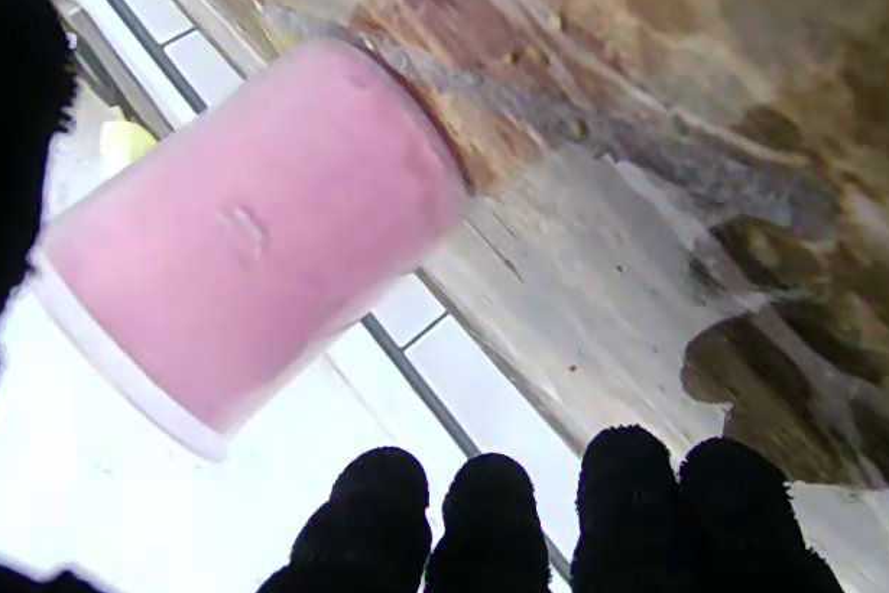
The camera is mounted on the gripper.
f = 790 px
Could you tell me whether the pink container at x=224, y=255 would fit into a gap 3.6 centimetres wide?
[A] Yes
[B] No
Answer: B
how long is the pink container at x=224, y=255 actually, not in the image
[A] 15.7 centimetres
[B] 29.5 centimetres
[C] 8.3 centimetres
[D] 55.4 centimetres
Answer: C
